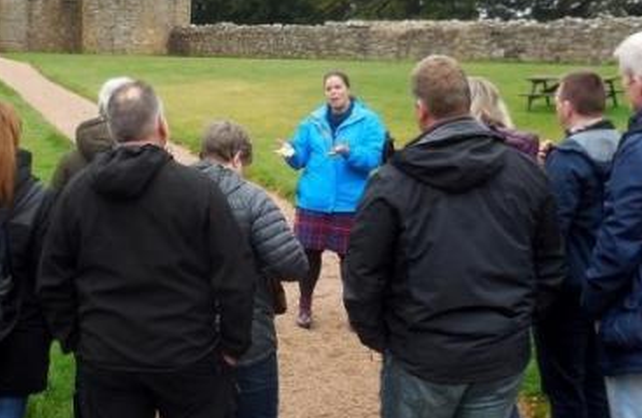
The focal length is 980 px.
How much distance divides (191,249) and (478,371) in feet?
3.67

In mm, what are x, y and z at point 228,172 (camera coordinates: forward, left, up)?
(3926, 375, 148)

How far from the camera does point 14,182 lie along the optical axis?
3.91 metres

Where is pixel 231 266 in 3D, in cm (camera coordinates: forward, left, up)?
(354, 33, -21)

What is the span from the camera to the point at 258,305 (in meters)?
4.01

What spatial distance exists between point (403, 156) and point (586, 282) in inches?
34.5

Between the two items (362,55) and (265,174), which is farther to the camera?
(362,55)

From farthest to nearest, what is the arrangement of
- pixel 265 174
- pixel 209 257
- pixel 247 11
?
pixel 247 11, pixel 265 174, pixel 209 257

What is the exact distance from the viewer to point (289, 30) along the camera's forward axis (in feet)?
121

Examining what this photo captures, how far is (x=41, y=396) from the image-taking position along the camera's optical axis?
602cm

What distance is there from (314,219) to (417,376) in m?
3.36

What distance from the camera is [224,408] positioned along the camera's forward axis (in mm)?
3653

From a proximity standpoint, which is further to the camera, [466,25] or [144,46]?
[144,46]

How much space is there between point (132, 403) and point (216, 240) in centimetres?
69

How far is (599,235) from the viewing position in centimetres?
374

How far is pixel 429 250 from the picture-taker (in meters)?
3.53

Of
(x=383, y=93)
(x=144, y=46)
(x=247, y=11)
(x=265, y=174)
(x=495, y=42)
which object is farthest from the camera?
(x=247, y=11)

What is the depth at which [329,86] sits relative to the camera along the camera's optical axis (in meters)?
6.70

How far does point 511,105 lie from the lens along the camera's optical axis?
62.8 ft

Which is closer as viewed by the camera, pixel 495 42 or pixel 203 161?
pixel 203 161

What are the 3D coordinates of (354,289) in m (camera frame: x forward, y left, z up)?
(3.63, -0.12, -0.30)

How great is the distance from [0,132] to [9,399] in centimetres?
112

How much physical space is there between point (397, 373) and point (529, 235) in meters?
0.71
